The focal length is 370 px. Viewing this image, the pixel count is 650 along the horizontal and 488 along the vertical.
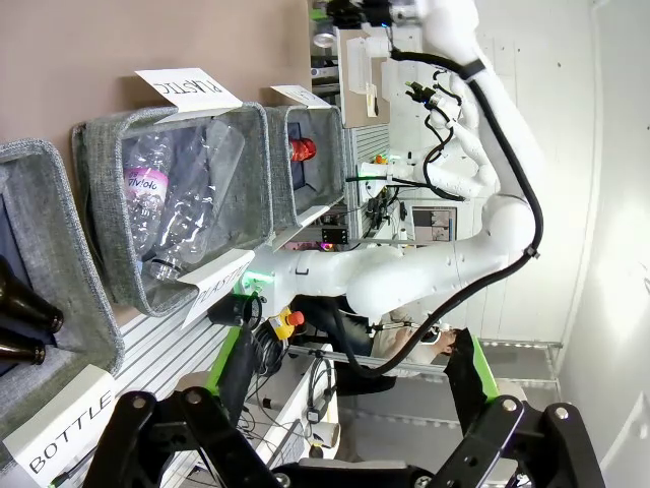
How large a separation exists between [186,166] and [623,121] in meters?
3.534

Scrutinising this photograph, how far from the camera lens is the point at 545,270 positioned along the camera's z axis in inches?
129.24

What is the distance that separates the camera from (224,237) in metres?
0.593

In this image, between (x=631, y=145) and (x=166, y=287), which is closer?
(x=166, y=287)

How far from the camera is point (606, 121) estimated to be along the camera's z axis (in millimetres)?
2635

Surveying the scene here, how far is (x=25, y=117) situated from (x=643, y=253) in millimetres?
3304

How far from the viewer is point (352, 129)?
6.111 feet

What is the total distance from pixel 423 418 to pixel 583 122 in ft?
10.357

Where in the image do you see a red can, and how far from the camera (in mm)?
(302, 151), 806 mm

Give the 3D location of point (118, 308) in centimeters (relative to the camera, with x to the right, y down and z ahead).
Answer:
(-26.4, 7.5, 41.6)

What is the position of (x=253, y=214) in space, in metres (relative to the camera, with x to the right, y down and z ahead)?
(-0.119, -0.059, 0.600)

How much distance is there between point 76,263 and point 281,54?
0.673 metres

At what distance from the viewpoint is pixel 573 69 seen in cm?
268.4

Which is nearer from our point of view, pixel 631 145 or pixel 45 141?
pixel 45 141

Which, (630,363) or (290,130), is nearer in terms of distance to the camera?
(290,130)

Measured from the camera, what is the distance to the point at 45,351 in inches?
10.94

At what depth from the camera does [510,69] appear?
2.879 meters

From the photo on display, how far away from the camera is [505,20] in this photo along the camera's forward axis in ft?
9.017
